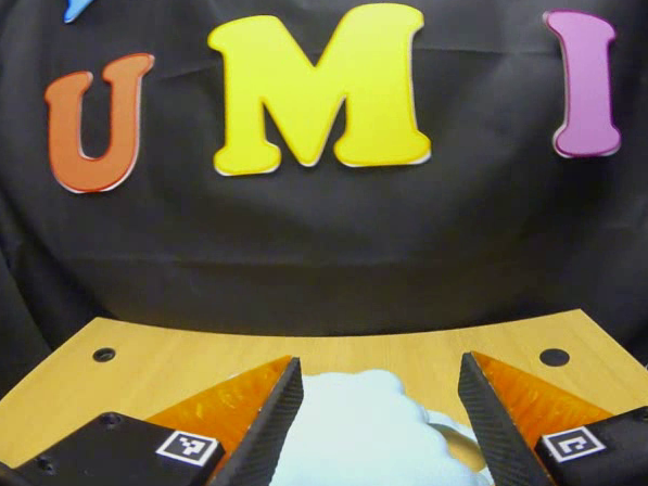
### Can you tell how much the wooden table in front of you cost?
No, I can't tell its price

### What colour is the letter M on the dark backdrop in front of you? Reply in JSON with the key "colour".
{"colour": "yellow"}

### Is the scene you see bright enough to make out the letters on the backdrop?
Yes, it's well lit

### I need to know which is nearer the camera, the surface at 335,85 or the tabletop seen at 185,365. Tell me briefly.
The surface at 335,85, I think.

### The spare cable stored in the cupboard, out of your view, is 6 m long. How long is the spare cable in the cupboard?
6 m

